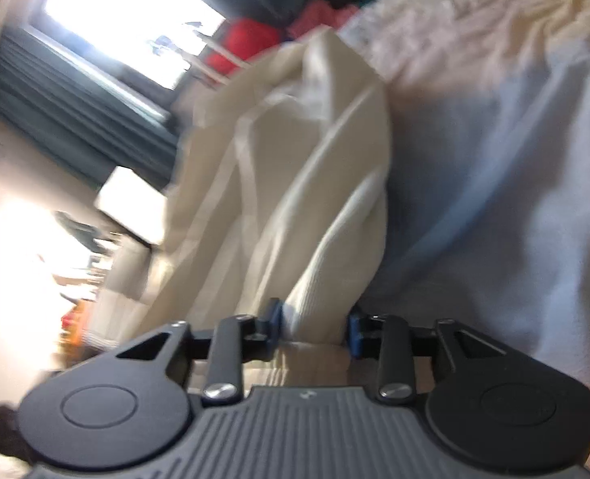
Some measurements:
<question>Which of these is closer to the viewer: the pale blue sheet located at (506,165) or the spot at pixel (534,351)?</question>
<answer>the spot at pixel (534,351)</answer>
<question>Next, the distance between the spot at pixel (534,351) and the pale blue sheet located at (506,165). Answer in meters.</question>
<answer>0.109 metres</answer>
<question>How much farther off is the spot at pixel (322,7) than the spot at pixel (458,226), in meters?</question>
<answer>0.854 metres</answer>
